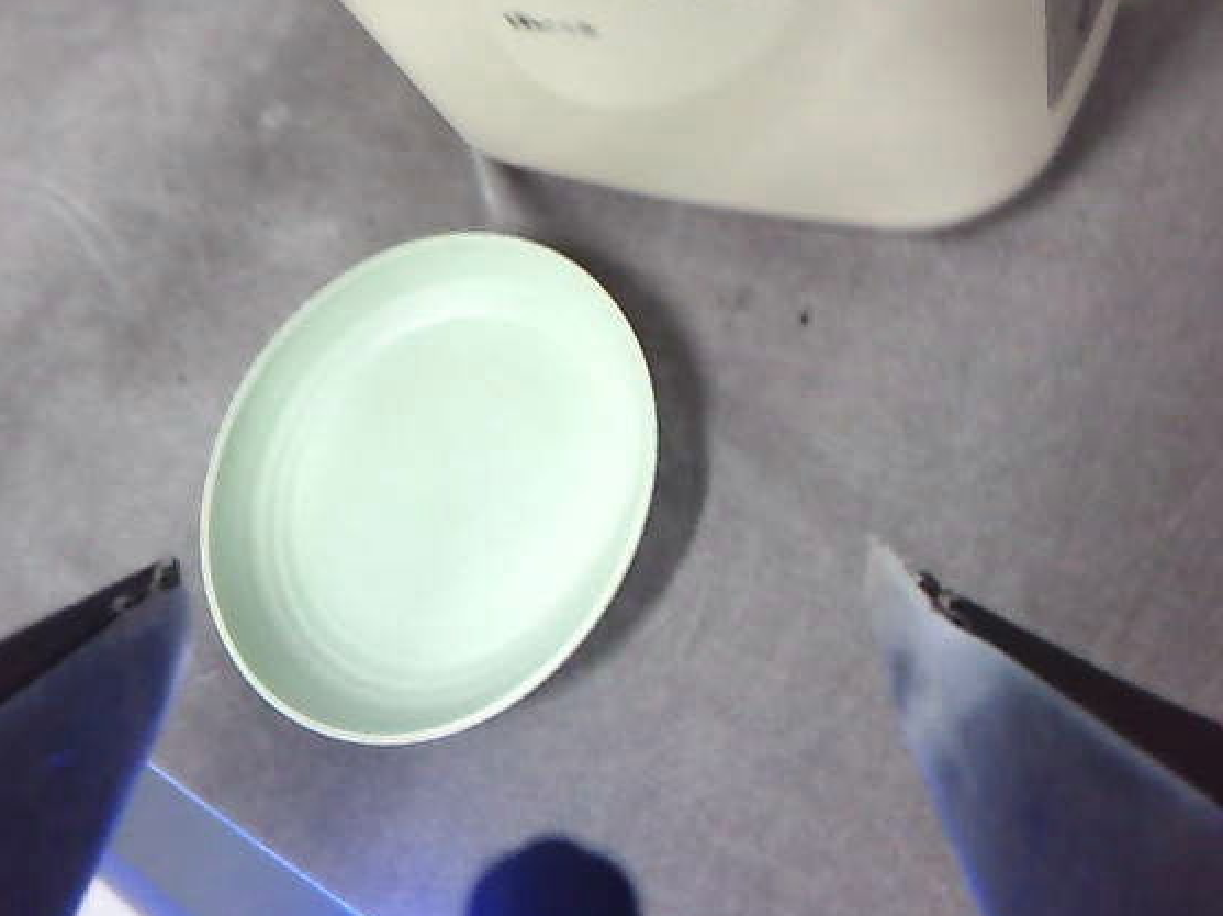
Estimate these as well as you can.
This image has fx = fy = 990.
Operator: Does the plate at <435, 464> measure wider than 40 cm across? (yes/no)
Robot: No.
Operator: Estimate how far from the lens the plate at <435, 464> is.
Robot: 39.3 cm.
